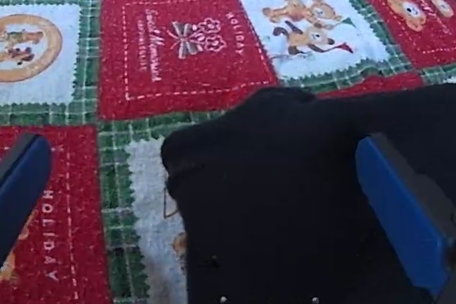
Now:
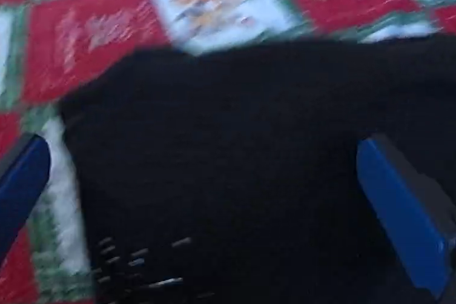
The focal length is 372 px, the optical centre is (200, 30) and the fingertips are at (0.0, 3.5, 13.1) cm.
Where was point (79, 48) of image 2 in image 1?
[163, 56]
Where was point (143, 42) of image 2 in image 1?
[238, 58]
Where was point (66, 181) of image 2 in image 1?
[155, 220]
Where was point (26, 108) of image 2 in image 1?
[103, 122]
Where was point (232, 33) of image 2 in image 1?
[331, 59]
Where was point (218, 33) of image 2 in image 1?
[316, 57]
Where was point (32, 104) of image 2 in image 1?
[110, 119]
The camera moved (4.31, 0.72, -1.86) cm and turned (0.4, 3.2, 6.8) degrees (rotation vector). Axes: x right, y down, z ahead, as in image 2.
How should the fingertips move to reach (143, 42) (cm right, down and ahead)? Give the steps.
Match in image 1: (238, 58)
Lens distortion: small
Without the rotation = (238, 58) rotated by (-0.4, -3.2, -6.8) degrees = (220, 57)
Parallax in x = 220 - 143 = 77 px
Pixels from centre = 220 - 200 = 20 px
Depth = (focal length * move right - pixels from centre * move ahead) / parallax = (372 * 4.31 - 20 * (-1.86)) / 77 = (1603.32 - (-37.2)) / 77 = 1640.52 / 77 = 21.3 cm
Right of the camera = (x - centre x) * depth / focal length = (143 - 200) * 21.3 / 372 = -3.3 cm
Down from the camera = (y - centre y) * depth / focal length = (42 - 30) * 21.3 / 372 = 0.7 cm
Offset = (right, down, depth) - fingertips = (-3.3, 0.7, 21.3) - (0.0, 3.5, 13.1) = (-3.3, -2.8, 8.2) cm
If I closed now, would that point be between the fingertips? no
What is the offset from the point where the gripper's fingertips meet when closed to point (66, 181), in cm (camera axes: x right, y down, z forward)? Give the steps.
Match in image 1: (155, 220)
Lens distortion: too large to triangulate
Depth by eye: about 14.4 cm
Right of the camera: about -5.8 cm
Down from the camera: about 6.6 cm
Offset = (right, down, depth) - fingertips = (-5.8, 6.6, 14.4) - (0.0, 3.5, 13.1) = (-5.8, 3.1, 1.3) cm
If I closed now, would that point be between the fingertips? no
